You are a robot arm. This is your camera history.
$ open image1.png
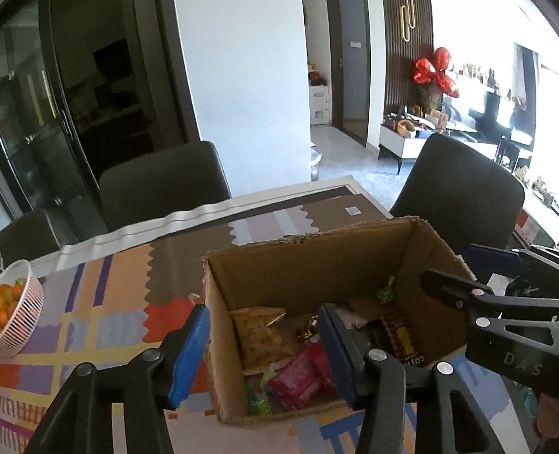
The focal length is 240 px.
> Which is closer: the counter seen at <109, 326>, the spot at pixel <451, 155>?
the counter seen at <109, 326>
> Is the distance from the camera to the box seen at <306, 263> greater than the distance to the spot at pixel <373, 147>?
no
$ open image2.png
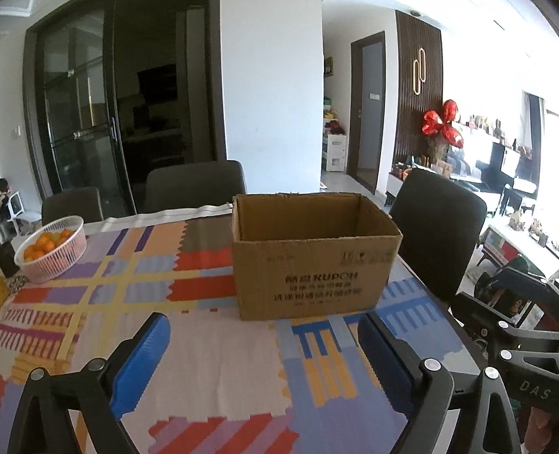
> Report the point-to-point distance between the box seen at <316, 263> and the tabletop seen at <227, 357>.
176mm
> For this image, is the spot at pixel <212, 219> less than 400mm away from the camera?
no
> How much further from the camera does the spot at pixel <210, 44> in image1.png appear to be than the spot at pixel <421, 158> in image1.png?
208mm
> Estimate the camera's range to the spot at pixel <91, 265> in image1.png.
404mm
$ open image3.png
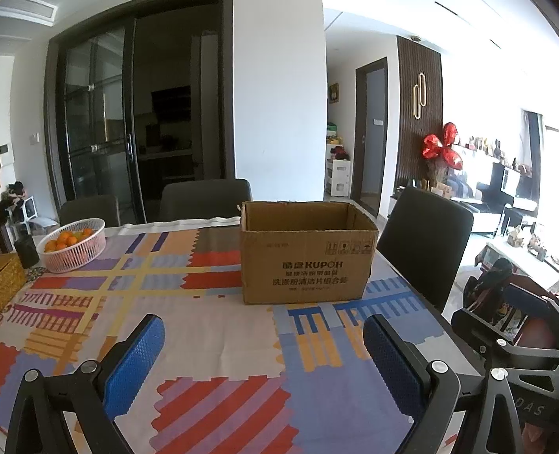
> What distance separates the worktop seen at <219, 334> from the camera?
347mm
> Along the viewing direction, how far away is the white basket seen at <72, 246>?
457mm
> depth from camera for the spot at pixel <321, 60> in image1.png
2814mm
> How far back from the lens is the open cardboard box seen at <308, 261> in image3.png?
383mm
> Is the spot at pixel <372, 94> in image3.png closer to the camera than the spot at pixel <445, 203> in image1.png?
no
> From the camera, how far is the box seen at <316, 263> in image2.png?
298mm
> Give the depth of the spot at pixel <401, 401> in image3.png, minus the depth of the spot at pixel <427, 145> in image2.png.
-2208mm
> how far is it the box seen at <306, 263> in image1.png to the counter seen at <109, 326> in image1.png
329mm
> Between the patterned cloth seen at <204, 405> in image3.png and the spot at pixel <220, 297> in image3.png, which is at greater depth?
the spot at pixel <220, 297> in image3.png
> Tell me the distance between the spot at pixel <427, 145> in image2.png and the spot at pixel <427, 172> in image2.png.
2040mm
